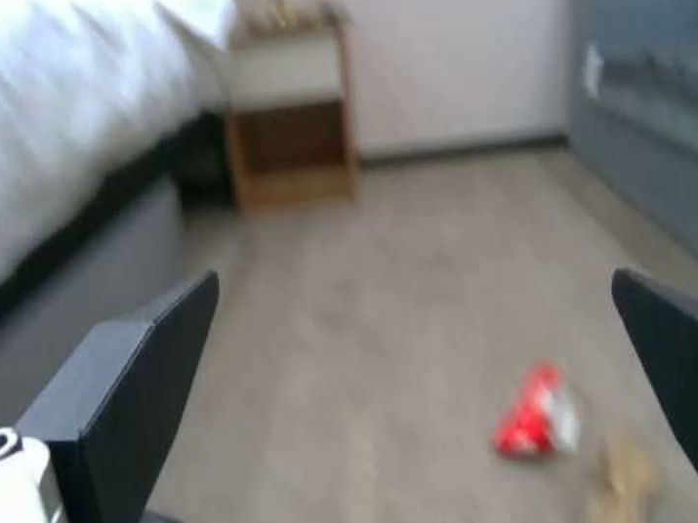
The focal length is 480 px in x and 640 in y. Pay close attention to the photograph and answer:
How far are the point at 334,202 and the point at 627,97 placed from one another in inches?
36.18

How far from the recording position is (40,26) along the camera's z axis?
77.9 cm

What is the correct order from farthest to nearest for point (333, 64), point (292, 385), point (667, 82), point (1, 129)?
1. point (333, 64)
2. point (667, 82)
3. point (292, 385)
4. point (1, 129)

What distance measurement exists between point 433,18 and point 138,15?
1072mm

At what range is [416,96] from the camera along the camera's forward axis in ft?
6.107

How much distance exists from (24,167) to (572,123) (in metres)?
1.695

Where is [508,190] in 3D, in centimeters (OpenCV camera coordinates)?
(53.1, -17.5, 156.7)

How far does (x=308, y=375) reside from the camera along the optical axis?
0.887 m

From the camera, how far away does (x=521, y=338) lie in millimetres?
894

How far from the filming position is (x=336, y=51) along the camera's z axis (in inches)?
59.25

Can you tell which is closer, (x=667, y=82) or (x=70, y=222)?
(x=70, y=222)

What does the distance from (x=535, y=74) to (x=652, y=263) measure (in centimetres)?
92.8

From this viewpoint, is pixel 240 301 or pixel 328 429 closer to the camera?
pixel 328 429

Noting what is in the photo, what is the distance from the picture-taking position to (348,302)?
3.556 ft

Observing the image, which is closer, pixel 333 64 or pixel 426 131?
pixel 333 64

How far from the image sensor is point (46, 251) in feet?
2.631

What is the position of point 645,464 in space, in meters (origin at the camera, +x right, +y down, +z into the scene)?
(0.377, 0.194, 0.579)

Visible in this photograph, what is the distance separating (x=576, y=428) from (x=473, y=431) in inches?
5.93

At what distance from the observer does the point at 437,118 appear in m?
1.879

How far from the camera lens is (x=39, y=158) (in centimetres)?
71.9

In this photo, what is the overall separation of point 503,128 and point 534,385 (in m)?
1.314

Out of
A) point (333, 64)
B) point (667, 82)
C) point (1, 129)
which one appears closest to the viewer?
point (1, 129)

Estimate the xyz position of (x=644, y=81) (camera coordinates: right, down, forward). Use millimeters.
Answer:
(736, -336, 1153)
